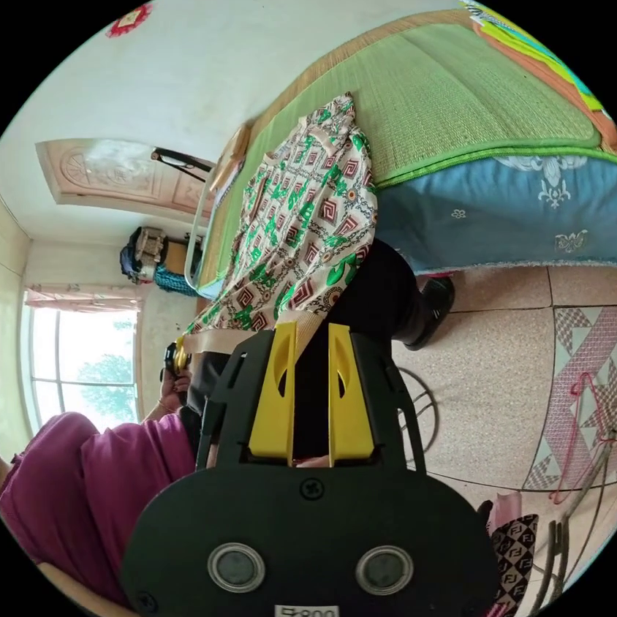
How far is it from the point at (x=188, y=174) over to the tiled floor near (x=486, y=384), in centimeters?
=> 221.9 cm
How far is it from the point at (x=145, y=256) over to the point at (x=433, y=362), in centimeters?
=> 281.7 cm
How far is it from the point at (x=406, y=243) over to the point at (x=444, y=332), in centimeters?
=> 44.3 cm
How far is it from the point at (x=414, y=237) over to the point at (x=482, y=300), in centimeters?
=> 44.2 cm
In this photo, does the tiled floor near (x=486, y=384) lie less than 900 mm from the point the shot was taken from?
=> Yep
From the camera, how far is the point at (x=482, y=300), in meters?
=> 0.538 m
